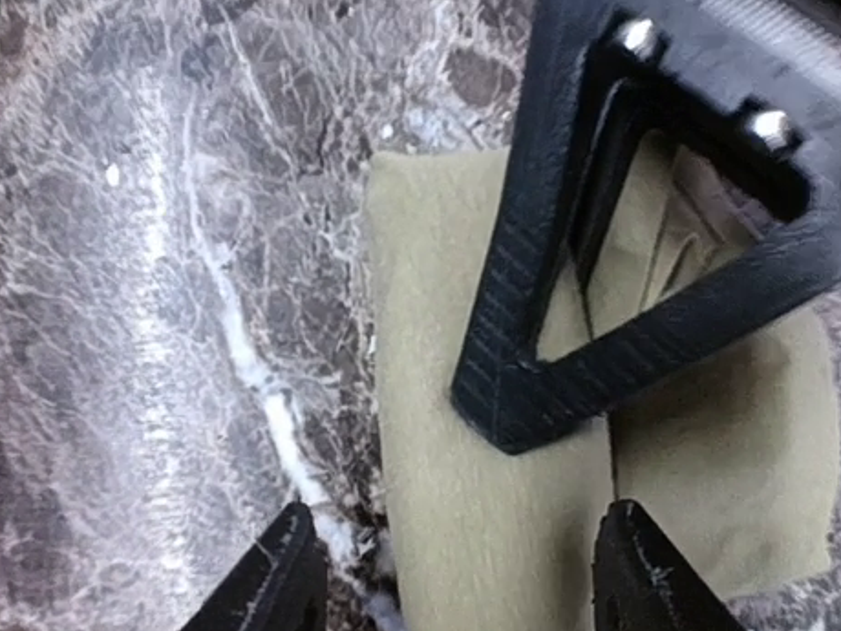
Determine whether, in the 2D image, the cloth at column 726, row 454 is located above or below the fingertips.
Above

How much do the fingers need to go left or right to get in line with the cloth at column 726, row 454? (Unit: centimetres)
Right 5.6 centimetres

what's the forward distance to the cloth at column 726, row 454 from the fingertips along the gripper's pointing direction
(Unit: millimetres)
25 millimetres

